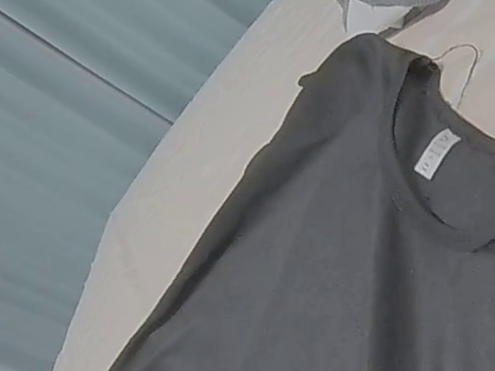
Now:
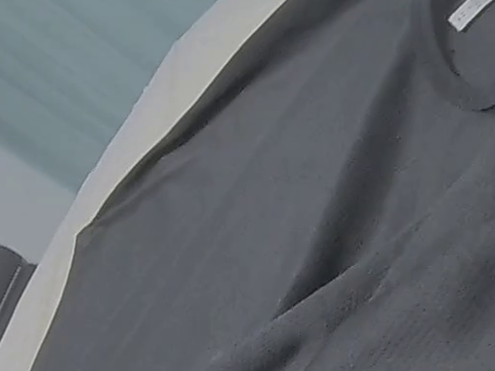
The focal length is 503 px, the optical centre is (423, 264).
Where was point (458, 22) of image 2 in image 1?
[425, 171]
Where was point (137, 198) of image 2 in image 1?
out of view
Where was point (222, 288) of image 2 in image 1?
out of view
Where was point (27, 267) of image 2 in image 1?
out of view
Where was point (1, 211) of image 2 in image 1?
out of view
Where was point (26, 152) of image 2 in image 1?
out of view
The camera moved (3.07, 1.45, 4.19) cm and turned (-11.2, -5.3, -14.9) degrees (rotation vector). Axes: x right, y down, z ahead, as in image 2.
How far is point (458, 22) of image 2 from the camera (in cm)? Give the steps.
Same point in image 1: (425, 171)
Lens distortion: too large to triangulate
Depth ≈ 23.0 cm
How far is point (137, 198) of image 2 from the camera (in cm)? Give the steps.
Same point in image 1: out of view, so can't triangulate
Depth ≈ 48.0 cm
